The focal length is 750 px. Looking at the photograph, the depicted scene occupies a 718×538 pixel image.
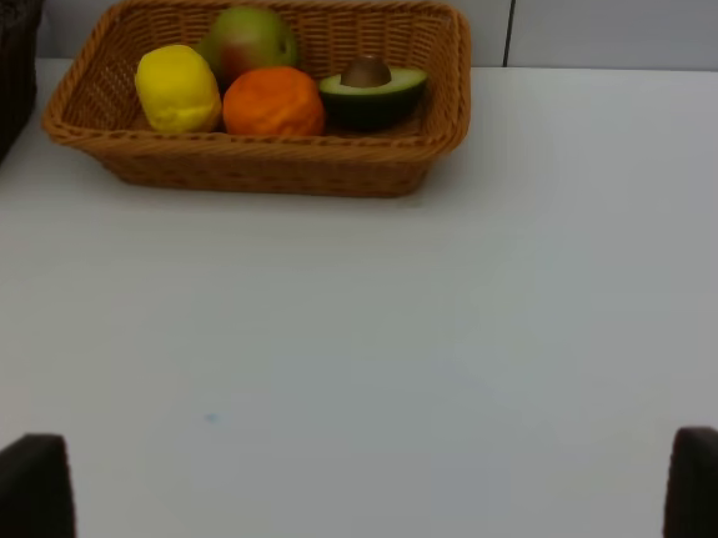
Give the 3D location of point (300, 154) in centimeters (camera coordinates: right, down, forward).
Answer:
(-3.9, -7.6, 50.1)

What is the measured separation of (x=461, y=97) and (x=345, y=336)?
0.188 m

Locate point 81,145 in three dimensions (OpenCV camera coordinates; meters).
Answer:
(-0.188, -0.084, 0.512)

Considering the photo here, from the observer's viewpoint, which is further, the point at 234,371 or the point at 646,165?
the point at 646,165

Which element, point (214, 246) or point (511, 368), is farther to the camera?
point (214, 246)

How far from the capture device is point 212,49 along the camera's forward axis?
0.585m

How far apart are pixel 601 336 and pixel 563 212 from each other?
11.3 centimetres

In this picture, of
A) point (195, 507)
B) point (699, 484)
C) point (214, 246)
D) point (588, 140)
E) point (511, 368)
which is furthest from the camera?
point (588, 140)

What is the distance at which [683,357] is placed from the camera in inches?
17.99

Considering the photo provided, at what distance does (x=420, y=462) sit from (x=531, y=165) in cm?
27.3

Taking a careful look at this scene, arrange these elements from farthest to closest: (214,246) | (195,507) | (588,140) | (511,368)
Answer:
(588,140) > (214,246) > (511,368) > (195,507)

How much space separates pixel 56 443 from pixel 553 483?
0.338 meters

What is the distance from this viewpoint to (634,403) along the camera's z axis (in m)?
0.436

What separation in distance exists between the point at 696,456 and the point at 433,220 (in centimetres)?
44.0

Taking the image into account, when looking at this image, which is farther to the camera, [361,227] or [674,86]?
[674,86]

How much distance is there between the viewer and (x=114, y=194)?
22.68 inches

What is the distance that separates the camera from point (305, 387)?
1.475 feet

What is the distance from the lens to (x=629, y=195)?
558 mm

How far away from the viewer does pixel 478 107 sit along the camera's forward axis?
2.098 ft

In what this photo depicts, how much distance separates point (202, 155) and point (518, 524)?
305mm

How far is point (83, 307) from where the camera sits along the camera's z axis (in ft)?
1.637

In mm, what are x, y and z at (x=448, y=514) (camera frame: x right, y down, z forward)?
(47, 128, 393)

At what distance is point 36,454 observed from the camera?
0.343 feet
